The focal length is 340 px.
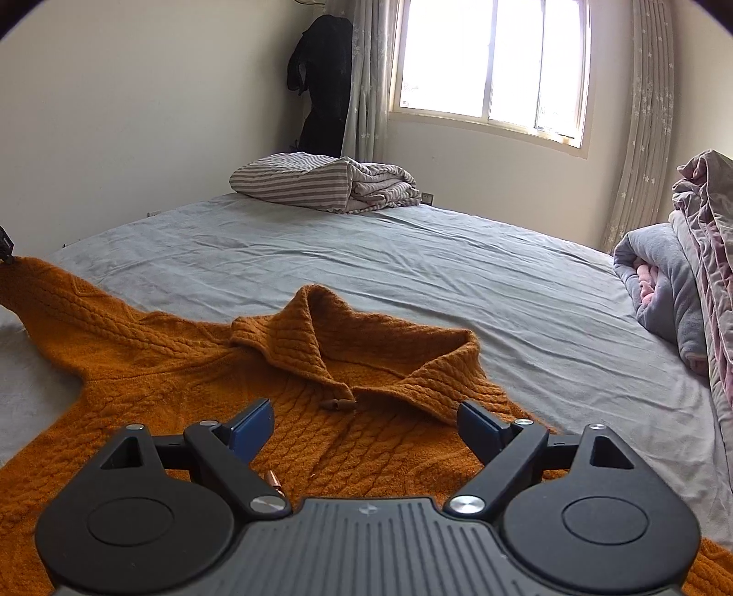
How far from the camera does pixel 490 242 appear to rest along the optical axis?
92.3 cm

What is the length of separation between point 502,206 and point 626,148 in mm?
1002

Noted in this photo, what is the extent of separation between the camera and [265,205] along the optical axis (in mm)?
1045

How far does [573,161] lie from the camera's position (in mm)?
1734

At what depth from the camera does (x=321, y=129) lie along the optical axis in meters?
1.956

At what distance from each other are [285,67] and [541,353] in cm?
242.3

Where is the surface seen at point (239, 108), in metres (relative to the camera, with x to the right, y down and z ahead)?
(-0.793, -1.297, 1.654)

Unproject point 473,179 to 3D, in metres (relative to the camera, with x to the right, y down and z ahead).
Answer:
(0.688, -0.958, 2.074)

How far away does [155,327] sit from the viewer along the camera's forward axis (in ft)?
1.286

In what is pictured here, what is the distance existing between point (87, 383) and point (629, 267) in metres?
1.258

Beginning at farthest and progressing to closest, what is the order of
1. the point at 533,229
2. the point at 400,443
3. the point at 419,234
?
the point at 533,229
the point at 419,234
the point at 400,443

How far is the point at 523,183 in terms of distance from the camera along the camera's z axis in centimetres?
194.3

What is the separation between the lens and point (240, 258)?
64.9 centimetres

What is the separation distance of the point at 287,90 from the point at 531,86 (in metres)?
1.696

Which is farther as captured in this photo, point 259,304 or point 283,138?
point 283,138

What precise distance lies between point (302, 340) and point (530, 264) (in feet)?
2.280

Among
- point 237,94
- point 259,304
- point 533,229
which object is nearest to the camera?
point 259,304

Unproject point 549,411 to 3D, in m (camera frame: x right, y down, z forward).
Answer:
(0.207, 0.103, 0.348)

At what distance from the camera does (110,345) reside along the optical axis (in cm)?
33.3

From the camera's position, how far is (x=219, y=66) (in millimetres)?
1359

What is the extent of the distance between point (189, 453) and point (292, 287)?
492 millimetres

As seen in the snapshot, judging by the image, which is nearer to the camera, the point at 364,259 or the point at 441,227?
the point at 364,259

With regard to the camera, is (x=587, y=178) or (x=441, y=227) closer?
(x=441, y=227)
